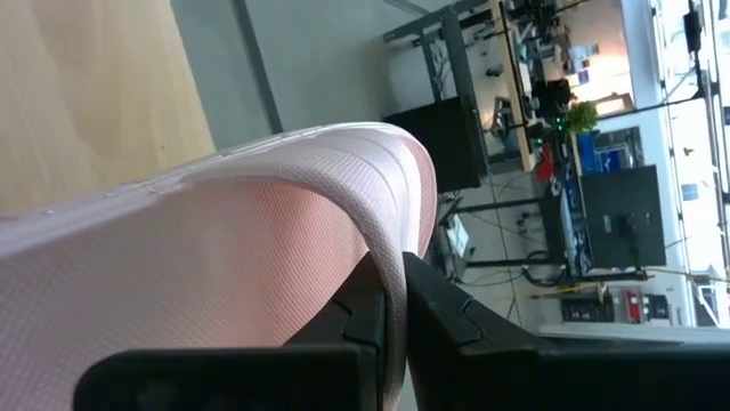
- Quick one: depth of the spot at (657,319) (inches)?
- ~165.9 in
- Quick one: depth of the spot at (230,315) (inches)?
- ~5.5 in
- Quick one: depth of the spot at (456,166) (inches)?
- ~93.1 in
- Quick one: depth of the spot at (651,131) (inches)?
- ~159.8 in
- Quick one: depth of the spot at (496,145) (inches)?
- ~120.8 in
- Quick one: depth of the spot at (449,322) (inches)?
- ~2.6 in
